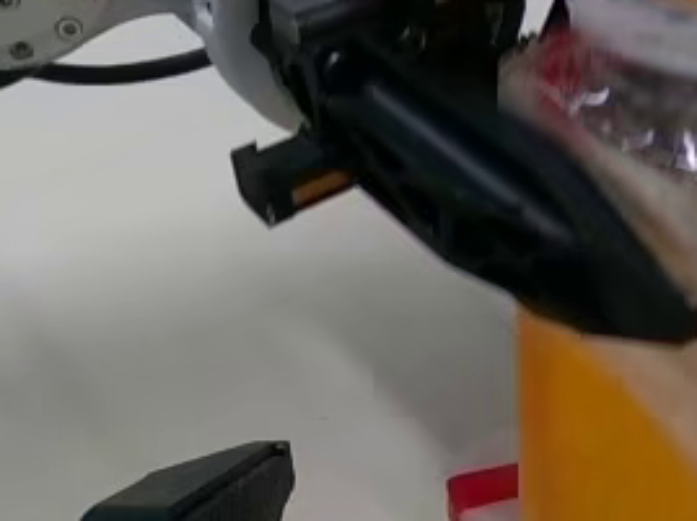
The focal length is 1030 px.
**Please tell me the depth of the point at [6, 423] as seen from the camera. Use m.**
Looks like 0.332 m.

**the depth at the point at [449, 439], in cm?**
Its depth is about 29.9 cm.

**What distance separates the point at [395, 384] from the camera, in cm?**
It's roughly 32.0 cm from the lens.

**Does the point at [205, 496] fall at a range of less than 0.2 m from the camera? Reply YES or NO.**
YES.

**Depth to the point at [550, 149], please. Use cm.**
Its depth is about 14.7 cm.

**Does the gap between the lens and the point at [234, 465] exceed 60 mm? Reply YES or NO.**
YES.

